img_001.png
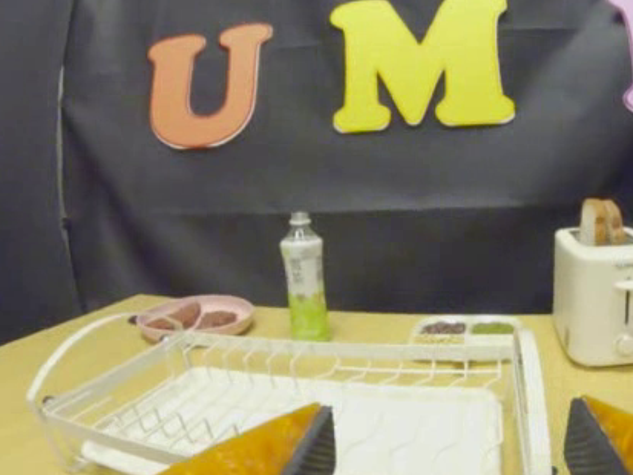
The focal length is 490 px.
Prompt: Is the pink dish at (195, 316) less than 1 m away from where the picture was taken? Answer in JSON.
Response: {"result": true}

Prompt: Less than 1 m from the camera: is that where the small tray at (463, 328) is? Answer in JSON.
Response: {"result": true}

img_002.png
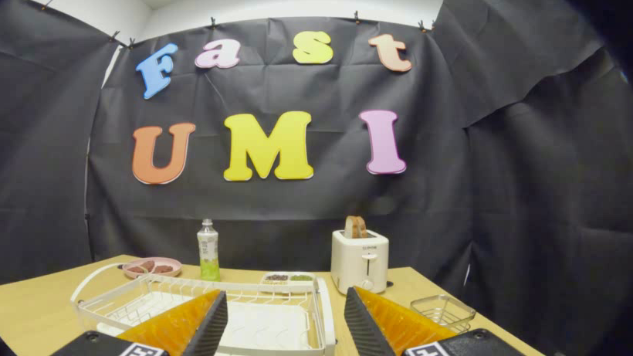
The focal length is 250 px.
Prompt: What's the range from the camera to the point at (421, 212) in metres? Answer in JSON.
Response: {"result_m": 0.971}

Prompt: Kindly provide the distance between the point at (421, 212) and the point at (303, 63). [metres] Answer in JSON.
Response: {"result_m": 0.910}

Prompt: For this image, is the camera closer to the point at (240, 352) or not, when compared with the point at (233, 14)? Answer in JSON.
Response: {"result": true}

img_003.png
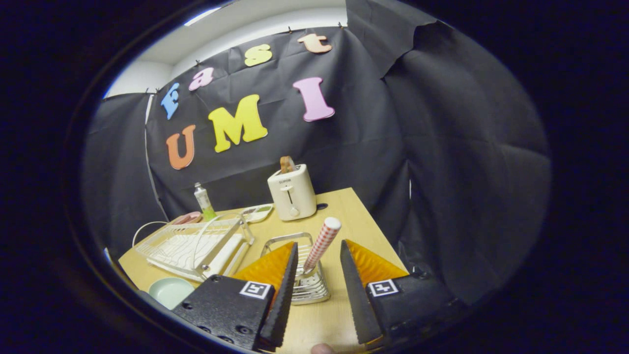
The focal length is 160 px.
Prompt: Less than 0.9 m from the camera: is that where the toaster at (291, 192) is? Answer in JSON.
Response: {"result": true}

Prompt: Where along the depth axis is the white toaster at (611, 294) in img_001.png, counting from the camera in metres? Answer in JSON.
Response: {"result_m": 0.491}

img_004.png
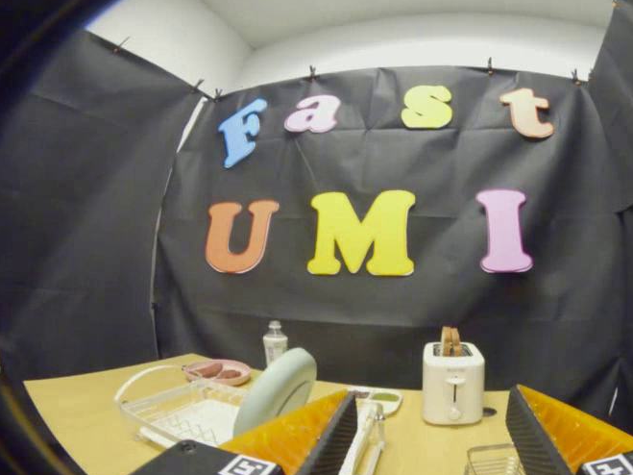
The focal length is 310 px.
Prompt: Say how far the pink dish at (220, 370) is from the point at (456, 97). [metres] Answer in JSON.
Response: {"result_m": 1.364}

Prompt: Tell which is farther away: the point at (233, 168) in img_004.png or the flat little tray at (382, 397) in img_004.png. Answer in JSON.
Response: {"result": "point at (233, 168) in img_004.png"}

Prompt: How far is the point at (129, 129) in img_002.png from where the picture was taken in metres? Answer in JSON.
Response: {"result_m": 0.898}

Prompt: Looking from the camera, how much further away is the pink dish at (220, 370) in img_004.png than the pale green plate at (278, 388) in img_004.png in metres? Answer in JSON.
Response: {"result_m": 0.509}

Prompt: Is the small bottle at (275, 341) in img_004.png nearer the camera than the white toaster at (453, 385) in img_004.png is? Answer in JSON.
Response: {"result": false}

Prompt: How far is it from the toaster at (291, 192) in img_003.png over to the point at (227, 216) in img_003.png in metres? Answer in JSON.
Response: {"result_m": 0.453}

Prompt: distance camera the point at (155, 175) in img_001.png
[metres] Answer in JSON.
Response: {"result_m": 1.073}

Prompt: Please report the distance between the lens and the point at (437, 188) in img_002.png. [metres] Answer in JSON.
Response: {"result_m": 0.970}

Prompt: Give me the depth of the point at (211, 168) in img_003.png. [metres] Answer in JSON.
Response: {"result_m": 0.780}

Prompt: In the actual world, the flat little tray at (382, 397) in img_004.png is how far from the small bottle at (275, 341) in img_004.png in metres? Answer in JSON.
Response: {"result_m": 0.306}

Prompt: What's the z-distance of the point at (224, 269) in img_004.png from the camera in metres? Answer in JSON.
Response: {"result_m": 1.127}

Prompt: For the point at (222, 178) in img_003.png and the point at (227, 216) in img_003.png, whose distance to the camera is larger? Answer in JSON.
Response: {"result": "point at (222, 178) in img_003.png"}

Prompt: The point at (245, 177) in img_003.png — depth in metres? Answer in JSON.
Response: {"result_m": 0.804}

